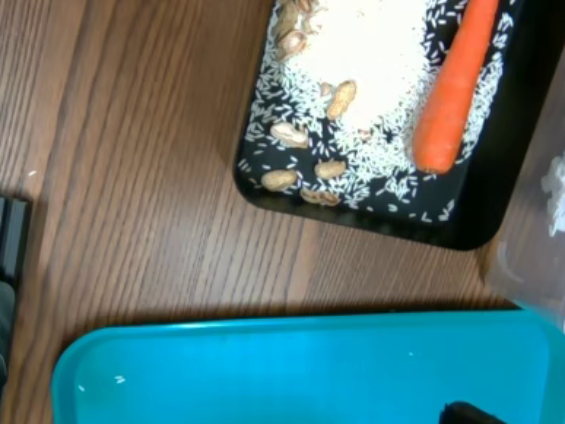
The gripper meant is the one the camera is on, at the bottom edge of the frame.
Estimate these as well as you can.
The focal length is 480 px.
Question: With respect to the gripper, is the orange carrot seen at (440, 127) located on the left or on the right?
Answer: right

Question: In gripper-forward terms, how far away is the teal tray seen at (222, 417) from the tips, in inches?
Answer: 8.2 in

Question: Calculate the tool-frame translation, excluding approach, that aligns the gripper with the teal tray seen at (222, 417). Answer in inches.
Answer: right: 0.3 in; down: 8.2 in

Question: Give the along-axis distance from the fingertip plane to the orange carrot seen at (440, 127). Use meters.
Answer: 0.244 m

